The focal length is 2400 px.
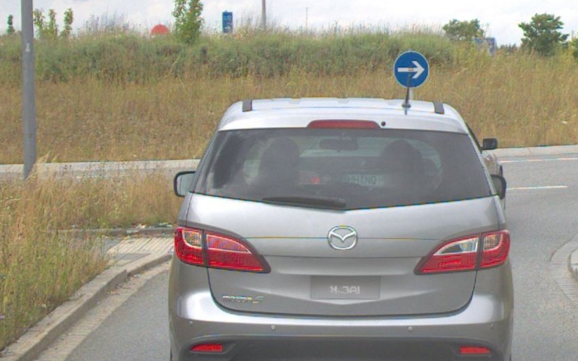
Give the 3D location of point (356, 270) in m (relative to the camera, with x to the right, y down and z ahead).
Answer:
(0.32, 0.43, 11.41)

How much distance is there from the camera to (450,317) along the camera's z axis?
11403 millimetres

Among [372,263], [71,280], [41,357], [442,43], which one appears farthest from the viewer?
[442,43]

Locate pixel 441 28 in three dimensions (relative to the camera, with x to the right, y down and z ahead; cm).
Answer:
(301, -299, 4738)

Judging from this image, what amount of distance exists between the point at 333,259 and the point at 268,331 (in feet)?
1.51

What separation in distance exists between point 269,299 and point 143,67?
32.6 metres

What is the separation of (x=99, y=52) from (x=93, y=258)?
26752mm

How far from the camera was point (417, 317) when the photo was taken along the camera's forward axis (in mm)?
11411

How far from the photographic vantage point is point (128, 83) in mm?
42505

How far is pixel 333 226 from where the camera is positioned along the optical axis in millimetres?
11405

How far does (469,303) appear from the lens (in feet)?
37.6

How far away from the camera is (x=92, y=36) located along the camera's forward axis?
4710 cm

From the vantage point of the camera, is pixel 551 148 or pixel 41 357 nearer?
pixel 41 357

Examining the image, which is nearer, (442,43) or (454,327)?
(454,327)

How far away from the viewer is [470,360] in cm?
1140

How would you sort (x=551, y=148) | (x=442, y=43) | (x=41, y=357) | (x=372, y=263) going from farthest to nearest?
(x=442, y=43), (x=551, y=148), (x=41, y=357), (x=372, y=263)

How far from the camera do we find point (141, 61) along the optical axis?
44.0 meters

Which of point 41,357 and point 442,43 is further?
point 442,43

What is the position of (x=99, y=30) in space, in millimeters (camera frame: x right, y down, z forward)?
(-3729, -2936, 47376)

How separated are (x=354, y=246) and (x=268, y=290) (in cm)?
46

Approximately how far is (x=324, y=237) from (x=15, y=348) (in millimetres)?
2784

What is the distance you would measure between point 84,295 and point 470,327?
6.11m

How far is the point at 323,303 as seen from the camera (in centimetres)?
1144
